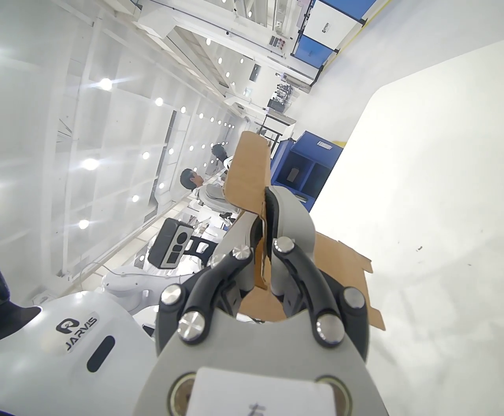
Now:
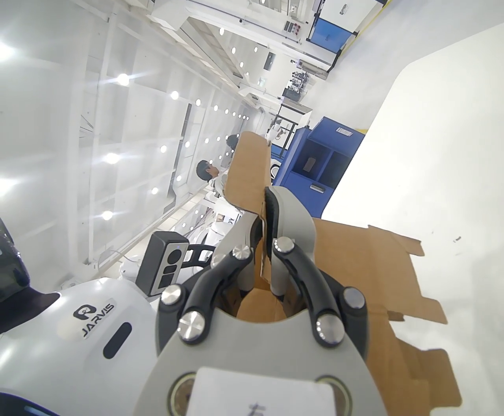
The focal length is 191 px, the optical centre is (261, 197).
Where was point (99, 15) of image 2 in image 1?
[83, 19]
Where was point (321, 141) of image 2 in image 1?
[304, 153]
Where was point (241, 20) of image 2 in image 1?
[227, 32]
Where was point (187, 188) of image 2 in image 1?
[169, 196]
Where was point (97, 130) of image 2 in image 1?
[76, 135]
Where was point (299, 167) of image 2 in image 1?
[282, 177]
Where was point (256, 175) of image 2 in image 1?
moved
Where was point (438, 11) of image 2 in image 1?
[412, 33]
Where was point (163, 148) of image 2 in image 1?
[146, 154]
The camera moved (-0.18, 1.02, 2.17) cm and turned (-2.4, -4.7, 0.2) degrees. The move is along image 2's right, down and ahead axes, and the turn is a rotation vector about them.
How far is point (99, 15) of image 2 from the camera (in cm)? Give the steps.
In image 1: (83, 19)
Lens distortion: too large to triangulate
Depth ≈ 264.8 cm
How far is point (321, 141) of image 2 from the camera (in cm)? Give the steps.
In image 1: (304, 153)
Lens distortion: small
Corrected for the turn = (304, 153) rotated by (2.4, 4.7, -0.2) degrees = (321, 143)
Disparity in y = 143 − 141 = 2 px, too small to triangulate
Depth ≈ 121.9 cm
